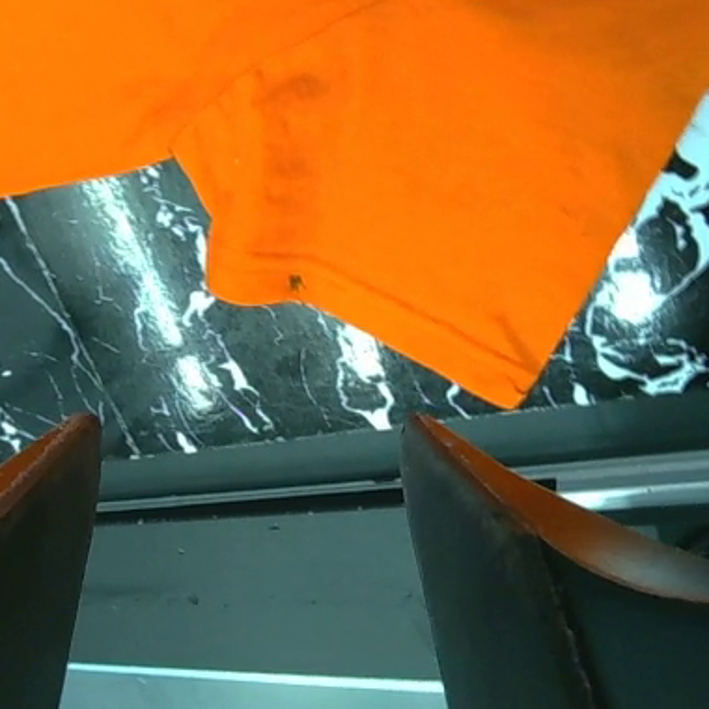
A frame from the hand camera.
Operator: Which way must you shift to be aligned with the orange t-shirt at pixel (422, 92): left or right?
Robot: right
Operator: How far away along the pointing direction is the orange t-shirt at pixel (422, 92) from the gripper fingertips? I need it in mm.
Robot: 144
